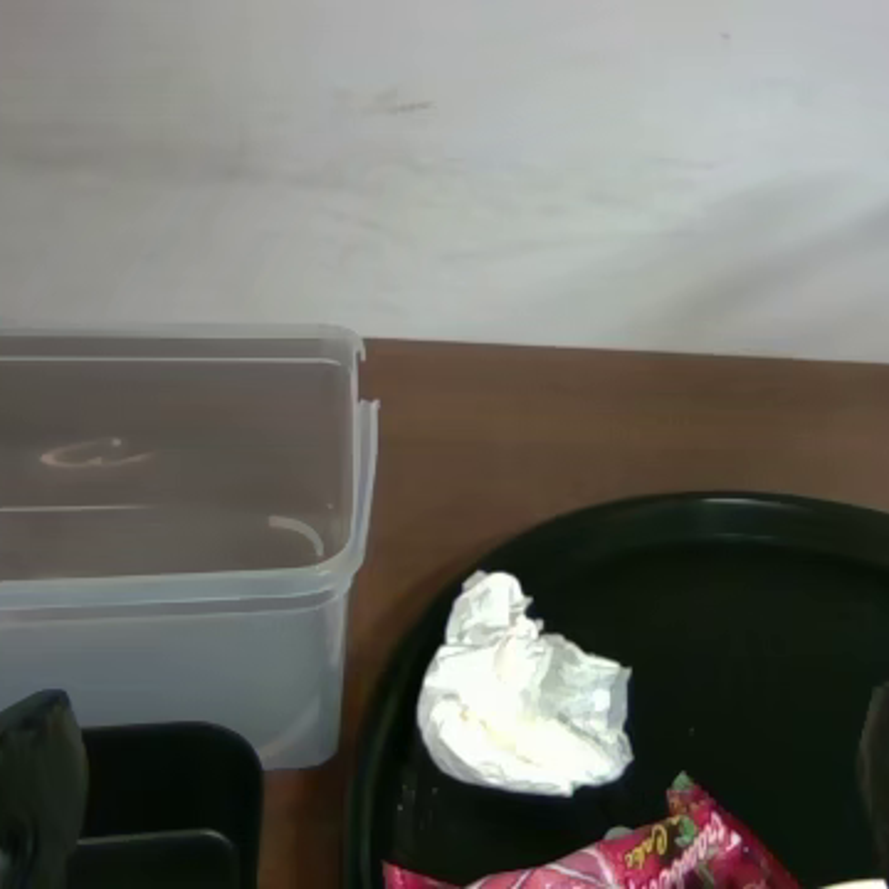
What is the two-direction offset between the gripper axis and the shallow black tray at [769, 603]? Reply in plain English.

Move 13.5 cm to the right and 16.2 cm down.

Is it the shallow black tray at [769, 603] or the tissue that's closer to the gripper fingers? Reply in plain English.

The tissue, it's closer.

